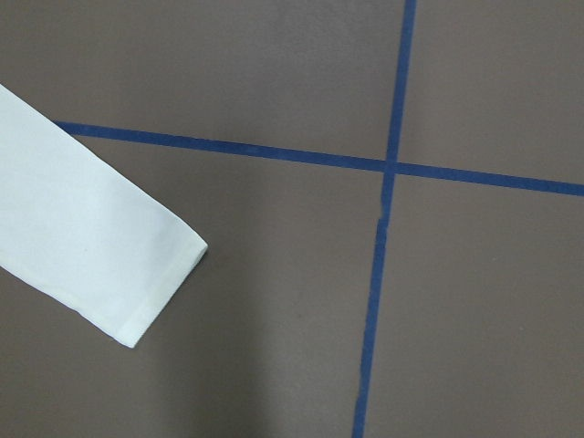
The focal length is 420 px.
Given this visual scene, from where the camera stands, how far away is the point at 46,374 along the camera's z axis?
371 mm

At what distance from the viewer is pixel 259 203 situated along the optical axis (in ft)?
1.212

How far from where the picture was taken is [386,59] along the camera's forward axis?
36.7 cm

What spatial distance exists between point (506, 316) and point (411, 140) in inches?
6.92

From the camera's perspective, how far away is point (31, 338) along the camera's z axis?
0.371 meters

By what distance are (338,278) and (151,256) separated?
0.539 feet

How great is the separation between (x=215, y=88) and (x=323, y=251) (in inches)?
6.70

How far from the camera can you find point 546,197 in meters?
0.369

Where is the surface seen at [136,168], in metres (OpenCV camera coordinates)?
(-0.137, -0.043, 0.369)

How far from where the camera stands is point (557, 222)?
0.369 m

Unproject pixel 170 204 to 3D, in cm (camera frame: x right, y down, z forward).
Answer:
(-10.8, -1.1, 37.0)

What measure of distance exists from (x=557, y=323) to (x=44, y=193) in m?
0.465

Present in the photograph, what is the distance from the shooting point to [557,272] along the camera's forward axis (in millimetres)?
370

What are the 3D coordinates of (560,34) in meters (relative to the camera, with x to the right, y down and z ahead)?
(0.234, -0.160, 0.367)

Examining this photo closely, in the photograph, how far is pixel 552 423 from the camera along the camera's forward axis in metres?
0.372

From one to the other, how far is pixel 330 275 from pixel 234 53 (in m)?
0.211

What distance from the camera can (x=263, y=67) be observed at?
36.8cm

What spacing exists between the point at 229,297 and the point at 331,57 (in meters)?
0.227
